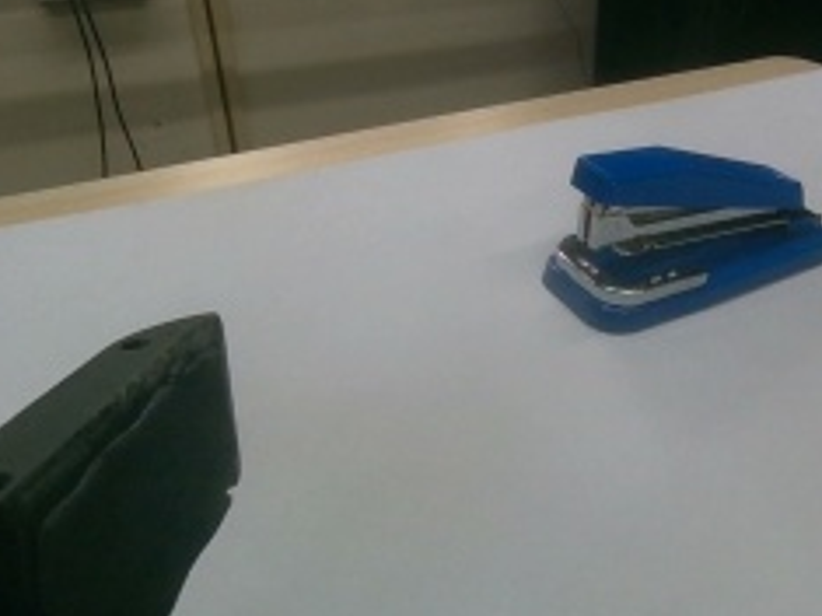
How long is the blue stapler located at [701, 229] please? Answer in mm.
114 mm

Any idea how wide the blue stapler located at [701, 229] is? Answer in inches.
2.7 in

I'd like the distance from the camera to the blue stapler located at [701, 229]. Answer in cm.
31.7 cm

